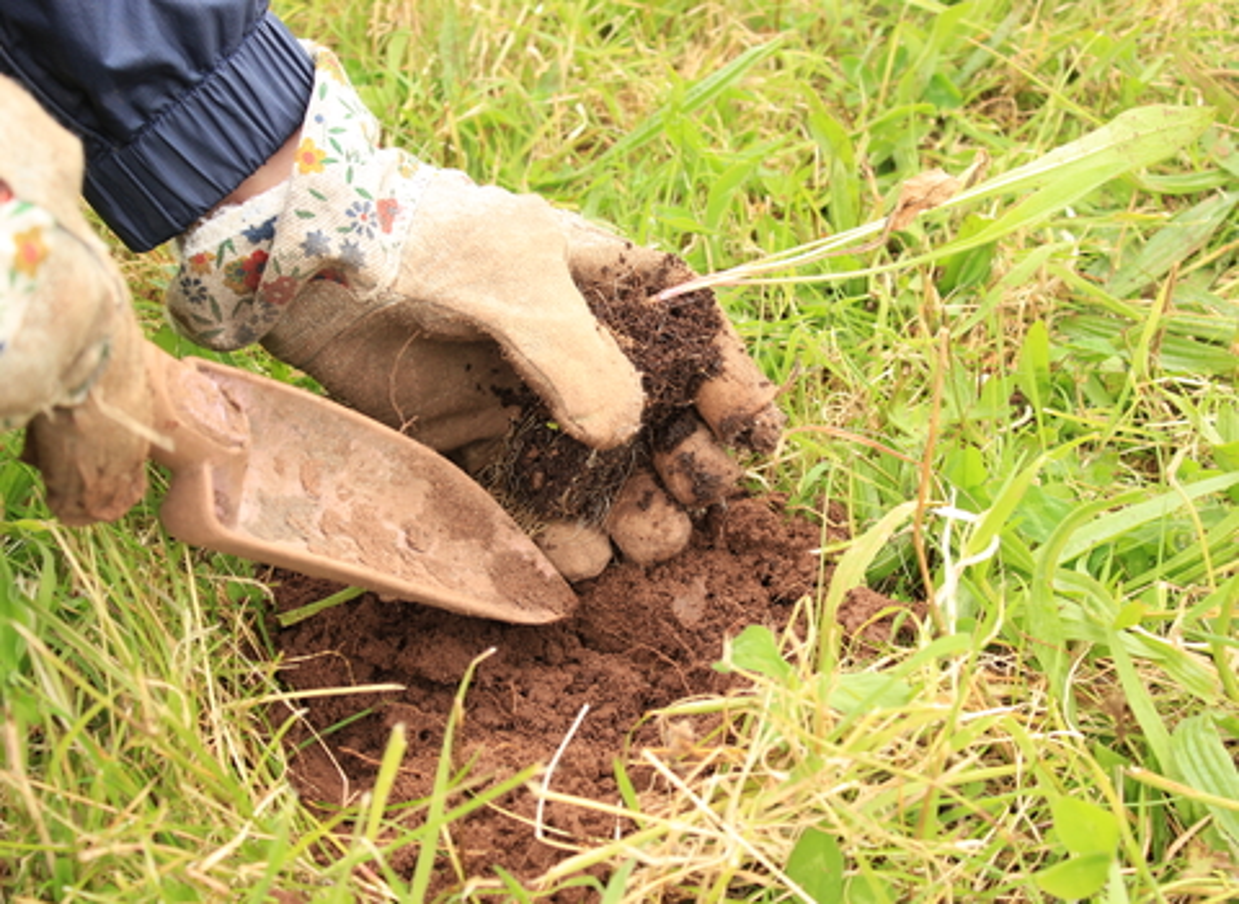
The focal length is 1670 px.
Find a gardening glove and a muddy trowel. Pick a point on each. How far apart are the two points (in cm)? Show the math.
Gardening glove: pixel (437, 303), depth: about 56.1 cm
Muddy trowel: pixel (339, 494), depth: about 56.3 cm
Gap across the image: about 7.2 cm
Depth gap = 56.3 - 56.1 = 0.2 cm
Distance = sqrt(gap across the image^2 + depth gap^2) = sqrt(7.2^2 + 0.2^2) = 7.2 cm
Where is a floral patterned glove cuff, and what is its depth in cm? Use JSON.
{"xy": [303, 226], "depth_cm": 55.0}
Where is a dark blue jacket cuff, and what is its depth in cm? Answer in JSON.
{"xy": [205, 140], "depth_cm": 54.4}
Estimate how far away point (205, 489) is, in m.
0.50
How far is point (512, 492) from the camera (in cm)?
60.1
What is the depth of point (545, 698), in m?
0.56
